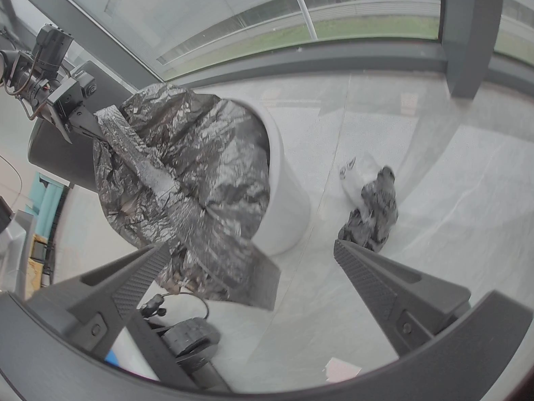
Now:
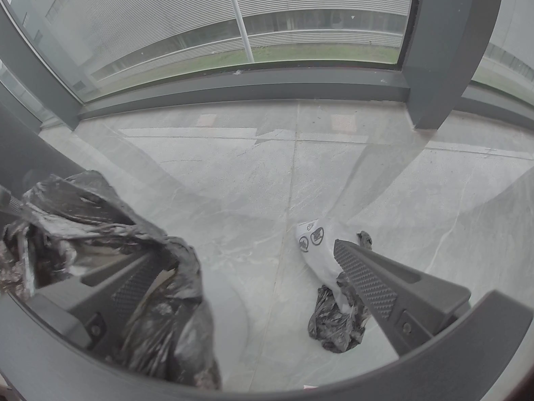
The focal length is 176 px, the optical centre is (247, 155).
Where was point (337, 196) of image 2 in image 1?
[375, 147]
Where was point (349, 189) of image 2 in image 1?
[386, 142]
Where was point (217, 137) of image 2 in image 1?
[283, 102]
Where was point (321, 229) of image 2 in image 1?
[356, 161]
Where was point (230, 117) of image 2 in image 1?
[293, 87]
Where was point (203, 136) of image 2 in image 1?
[271, 102]
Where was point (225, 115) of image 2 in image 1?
[289, 85]
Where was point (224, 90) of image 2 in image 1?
[288, 65]
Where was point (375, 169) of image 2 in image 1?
[410, 129]
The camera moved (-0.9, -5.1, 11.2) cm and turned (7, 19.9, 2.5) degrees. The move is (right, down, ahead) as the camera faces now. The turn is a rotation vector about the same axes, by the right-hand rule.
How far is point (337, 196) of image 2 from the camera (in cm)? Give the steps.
In image 1: (375, 147)
Lens distortion: too large to triangulate
Depth ≈ 26.8 cm
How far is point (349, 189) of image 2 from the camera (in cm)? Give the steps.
In image 1: (386, 142)
Lens distortion: too large to triangulate
Depth ≈ 26.7 cm
